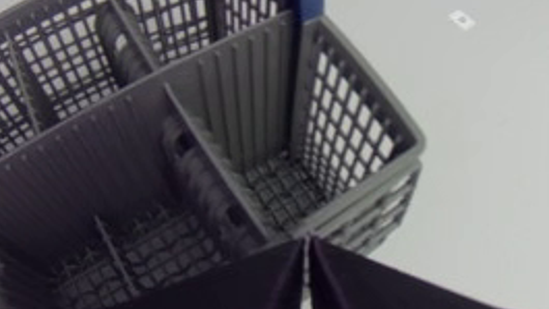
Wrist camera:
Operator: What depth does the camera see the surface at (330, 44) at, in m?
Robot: Depth: 0.174 m.
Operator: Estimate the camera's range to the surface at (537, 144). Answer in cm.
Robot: Its depth is about 28.2 cm.
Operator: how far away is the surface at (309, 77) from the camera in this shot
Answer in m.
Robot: Maybe 0.200 m.
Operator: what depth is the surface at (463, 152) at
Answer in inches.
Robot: The camera is 11.0 in from the surface at (463, 152).
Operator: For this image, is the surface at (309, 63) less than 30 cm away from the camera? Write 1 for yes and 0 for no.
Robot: 1
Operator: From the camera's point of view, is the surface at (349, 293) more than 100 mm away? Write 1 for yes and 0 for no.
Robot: 0
